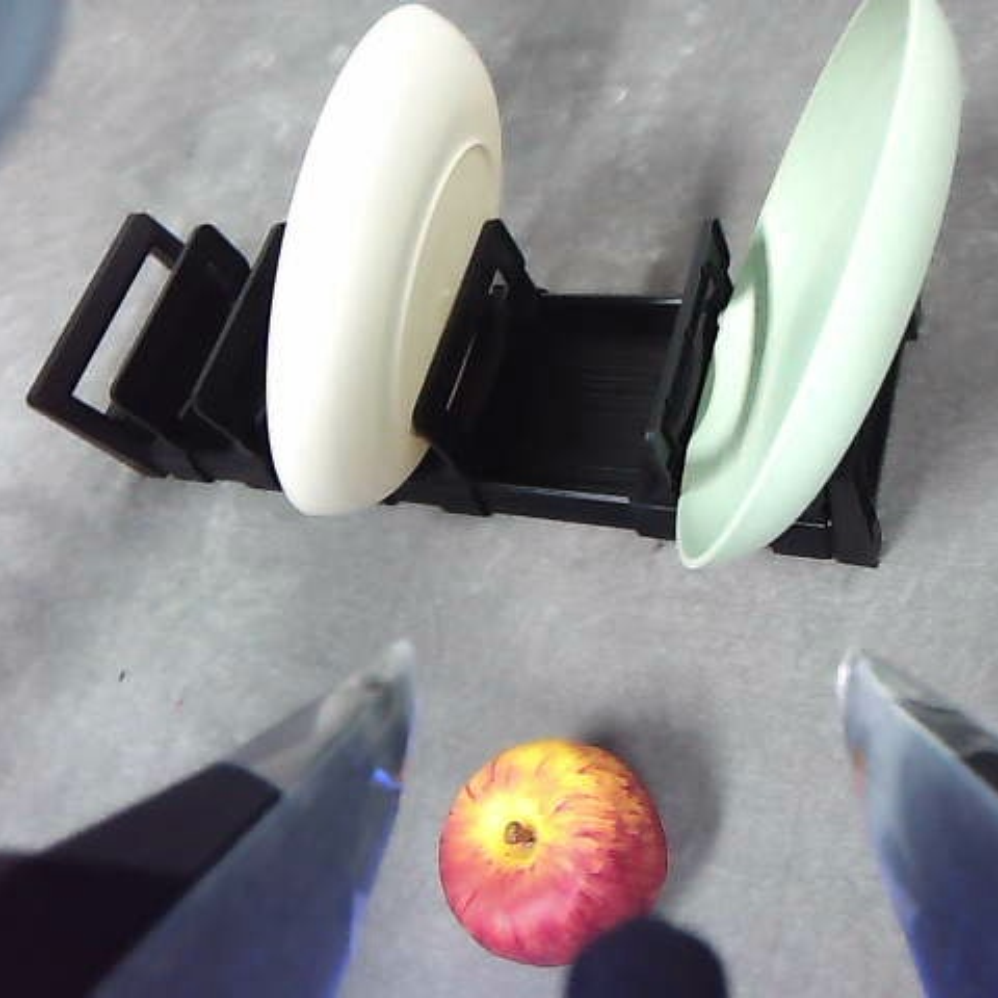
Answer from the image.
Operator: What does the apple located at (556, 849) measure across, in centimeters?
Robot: 7.2 centimeters
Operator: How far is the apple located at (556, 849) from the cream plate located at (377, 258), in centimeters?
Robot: 19.4 centimeters
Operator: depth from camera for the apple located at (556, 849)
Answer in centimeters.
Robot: 29.4 centimeters
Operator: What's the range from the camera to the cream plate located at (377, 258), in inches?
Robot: 11.6 inches
